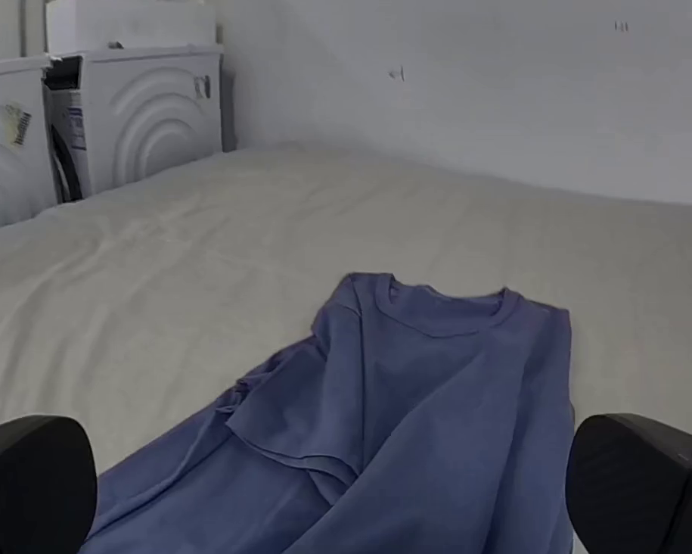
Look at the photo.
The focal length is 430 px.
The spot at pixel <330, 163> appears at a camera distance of 1.12m.
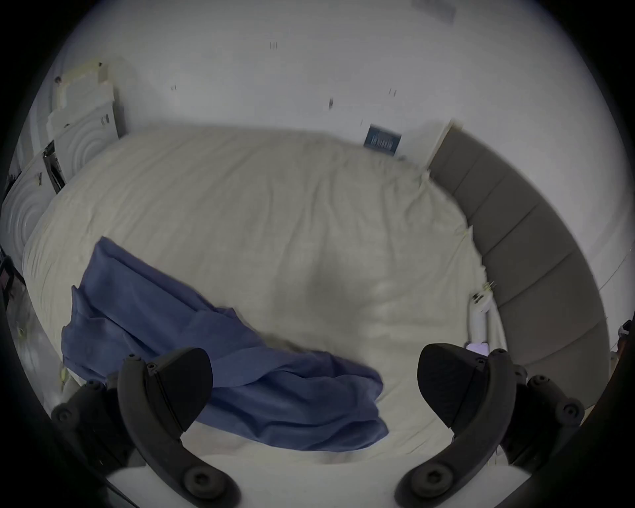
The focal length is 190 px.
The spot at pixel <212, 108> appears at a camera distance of 0.76m.
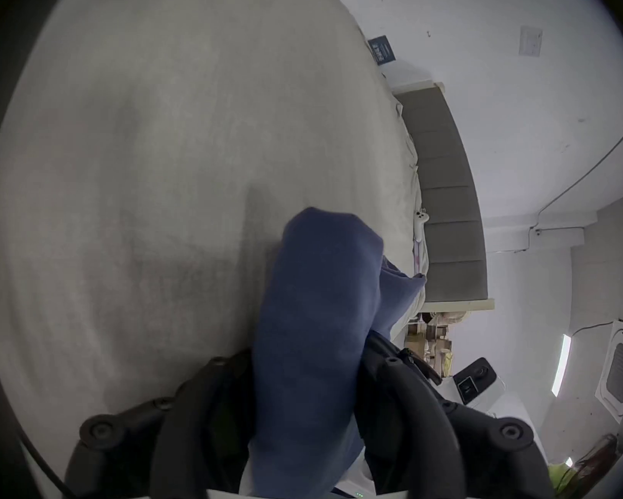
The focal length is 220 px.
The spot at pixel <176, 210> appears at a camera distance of 0.07m.
